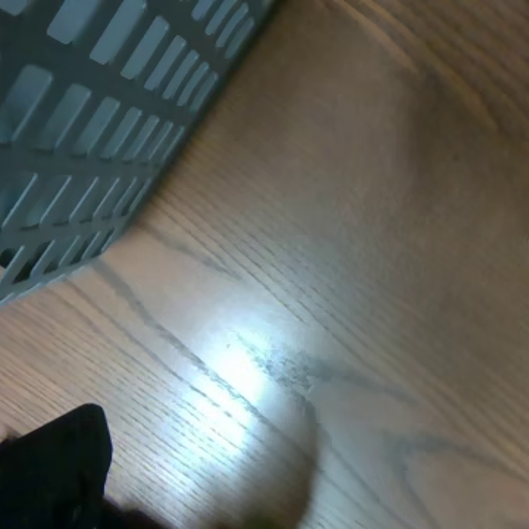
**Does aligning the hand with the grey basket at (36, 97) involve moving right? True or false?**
False

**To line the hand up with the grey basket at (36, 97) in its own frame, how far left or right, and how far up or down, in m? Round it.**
0.10 to the left and 0.05 up

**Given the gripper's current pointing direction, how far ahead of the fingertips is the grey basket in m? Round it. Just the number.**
0.09

